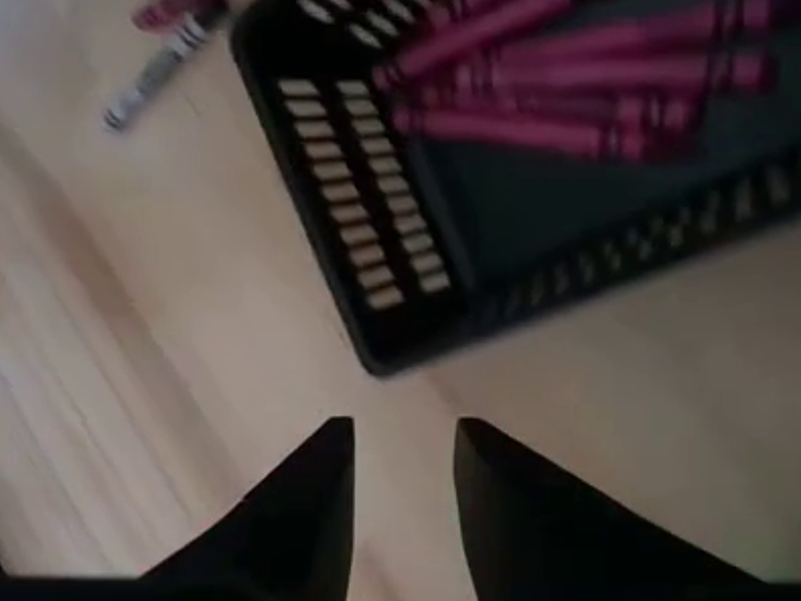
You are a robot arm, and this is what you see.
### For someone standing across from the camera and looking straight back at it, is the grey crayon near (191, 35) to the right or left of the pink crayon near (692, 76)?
Right.

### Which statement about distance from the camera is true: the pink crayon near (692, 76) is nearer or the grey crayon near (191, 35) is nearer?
The pink crayon is nearer.

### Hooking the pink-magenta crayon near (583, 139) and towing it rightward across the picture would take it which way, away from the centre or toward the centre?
Away from the centre.

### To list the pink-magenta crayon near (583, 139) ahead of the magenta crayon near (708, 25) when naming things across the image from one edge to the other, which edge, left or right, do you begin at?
Left.

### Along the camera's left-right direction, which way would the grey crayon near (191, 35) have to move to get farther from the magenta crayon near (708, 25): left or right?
Left.

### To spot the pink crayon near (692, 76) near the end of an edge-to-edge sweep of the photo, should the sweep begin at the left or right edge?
Left.

